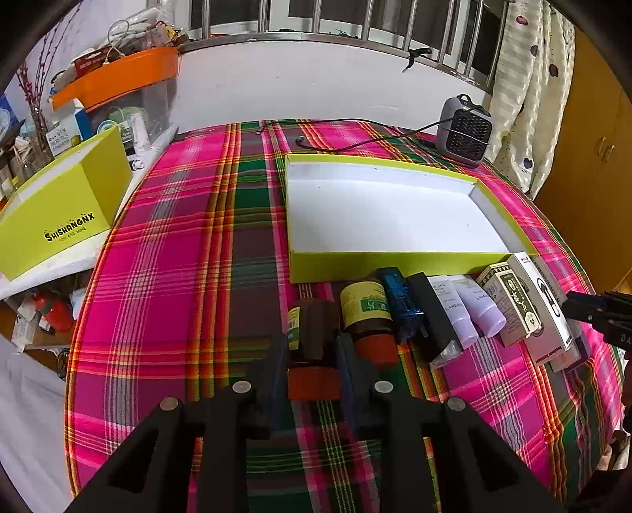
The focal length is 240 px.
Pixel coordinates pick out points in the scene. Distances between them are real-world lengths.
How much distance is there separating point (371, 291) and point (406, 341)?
1.97 inches

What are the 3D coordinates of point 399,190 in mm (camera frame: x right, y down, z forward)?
(106, -107, 272)

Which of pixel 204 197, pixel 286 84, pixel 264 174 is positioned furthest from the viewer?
pixel 286 84

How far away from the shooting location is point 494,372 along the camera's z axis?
0.144 metres

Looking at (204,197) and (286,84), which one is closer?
(204,197)

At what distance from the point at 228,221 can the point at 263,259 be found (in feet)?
0.208

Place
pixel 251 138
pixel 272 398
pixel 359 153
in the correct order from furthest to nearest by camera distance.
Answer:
pixel 251 138 > pixel 359 153 > pixel 272 398

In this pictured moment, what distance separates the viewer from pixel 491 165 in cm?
44.5

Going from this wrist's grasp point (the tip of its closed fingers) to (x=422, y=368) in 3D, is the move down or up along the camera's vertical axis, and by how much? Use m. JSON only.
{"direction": "down", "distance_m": 0.029}

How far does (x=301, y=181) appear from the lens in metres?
0.262

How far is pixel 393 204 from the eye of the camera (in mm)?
252

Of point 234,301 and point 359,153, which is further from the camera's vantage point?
point 359,153

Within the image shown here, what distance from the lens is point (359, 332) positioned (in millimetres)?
134

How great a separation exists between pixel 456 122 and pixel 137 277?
1.774 ft

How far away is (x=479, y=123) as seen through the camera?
313 millimetres

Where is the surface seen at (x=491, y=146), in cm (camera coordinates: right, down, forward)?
(67.1, -49.0, 63.0)

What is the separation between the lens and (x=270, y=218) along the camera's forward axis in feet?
0.745

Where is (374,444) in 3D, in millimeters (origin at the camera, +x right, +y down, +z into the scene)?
(37, 101, 117)

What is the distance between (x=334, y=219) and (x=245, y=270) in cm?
9.8

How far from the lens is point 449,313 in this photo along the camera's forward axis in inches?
6.07

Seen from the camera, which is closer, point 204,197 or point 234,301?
point 234,301

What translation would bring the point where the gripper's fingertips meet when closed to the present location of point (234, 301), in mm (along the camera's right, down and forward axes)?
(-58, -17, 40)

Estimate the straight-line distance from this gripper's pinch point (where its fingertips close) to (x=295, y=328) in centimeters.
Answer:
1.2

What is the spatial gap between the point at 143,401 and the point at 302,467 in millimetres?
111

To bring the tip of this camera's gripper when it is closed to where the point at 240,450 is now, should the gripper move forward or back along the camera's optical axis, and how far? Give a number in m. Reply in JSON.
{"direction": "back", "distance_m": 0.079}

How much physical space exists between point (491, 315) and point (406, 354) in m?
0.078

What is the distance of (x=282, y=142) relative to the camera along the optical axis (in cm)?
35.0
